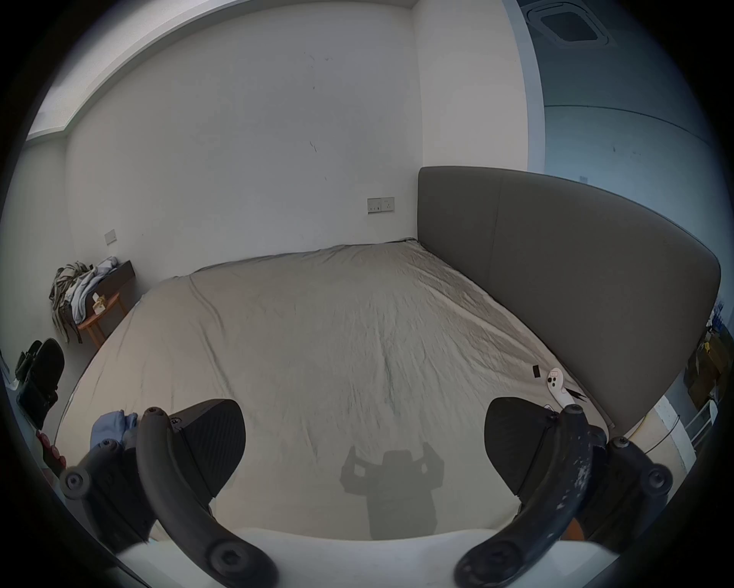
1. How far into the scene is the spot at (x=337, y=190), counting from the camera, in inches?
about 47.9 inches
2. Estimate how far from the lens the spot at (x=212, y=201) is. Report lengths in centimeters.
about 105.1 centimeters
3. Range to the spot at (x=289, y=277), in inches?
about 40.8 inches
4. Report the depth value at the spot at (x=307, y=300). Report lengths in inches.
about 33.5 inches
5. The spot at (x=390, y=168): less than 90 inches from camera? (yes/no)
yes
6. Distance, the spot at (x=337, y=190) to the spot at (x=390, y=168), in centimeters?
about 36.0 centimeters
